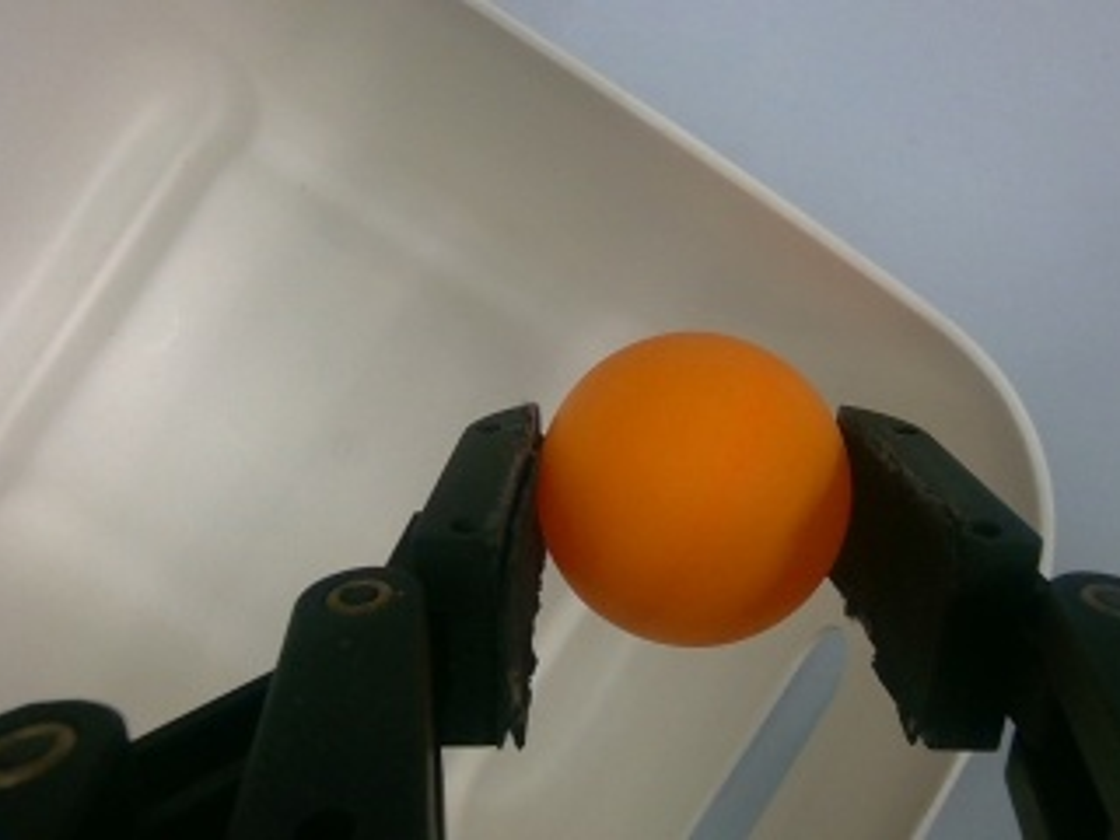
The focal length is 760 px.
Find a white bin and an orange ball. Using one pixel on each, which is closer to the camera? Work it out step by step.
White bin: pixel (285, 232), depth ~ 24.3 cm
Orange ball: pixel (691, 498), depth ~ 7.7 cm
Depths: 7.7 < 24.3
Closer to the camera: orange ball
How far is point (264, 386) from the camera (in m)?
0.24
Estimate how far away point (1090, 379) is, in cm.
25.9
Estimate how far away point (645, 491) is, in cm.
7.9
